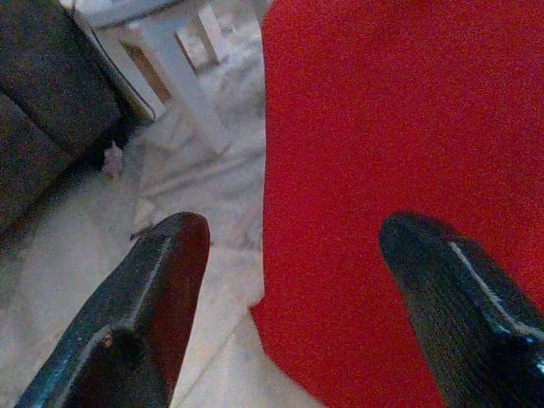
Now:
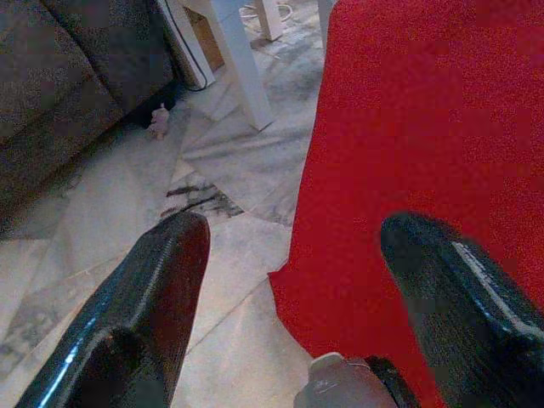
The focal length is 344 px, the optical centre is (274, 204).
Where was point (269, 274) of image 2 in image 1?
[249, 308]
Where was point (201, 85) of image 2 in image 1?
[151, 117]
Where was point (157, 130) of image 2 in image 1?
[112, 170]
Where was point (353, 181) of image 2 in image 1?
[316, 197]
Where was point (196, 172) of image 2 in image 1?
[159, 209]
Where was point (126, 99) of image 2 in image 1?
[71, 142]
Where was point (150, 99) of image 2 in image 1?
[99, 139]
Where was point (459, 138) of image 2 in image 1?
[421, 133]
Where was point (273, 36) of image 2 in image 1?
[219, 58]
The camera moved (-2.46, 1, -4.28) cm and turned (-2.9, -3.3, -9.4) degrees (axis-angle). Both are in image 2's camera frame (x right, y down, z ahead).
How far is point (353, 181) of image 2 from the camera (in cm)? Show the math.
Match in image 1: (316, 197)
Lens distortion: small
With the camera's turn undone = (316, 197) rotated by (2.9, 3.3, 9.4) degrees = (338, 188)
Parallax in x = 338 - 353 = -15 px
Pixels from centre = 338 - 274 = 64 px
Depth = (focal length * move right - pixels from centre * move ahead) / parallax = (344 * (-2.46) - 64 * (-4.28)) / (-15) = (-846.24 - (-273.92)) / (-15) = -572.32 / (-15) = 38.2 cm
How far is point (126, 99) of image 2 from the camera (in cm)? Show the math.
Match in image 1: (71, 142)
Lens distortion: small
With the camera's turn undone = (71, 142) rotated by (2.9, 3.3, 9.4) degrees = (108, 96)
Parallax in x = 108 - 126 = -18 px
Pixels from centre = 108 - 274 = -166 px
Depth = (focal length * move right - pixels from centre * move ahead) / parallax = (344 * (-2.46) - (-166) * (-4.28)) / (-18) = (-846.24 - 710.48) / (-18) = -1556.72 / (-18) = 86.5 cm
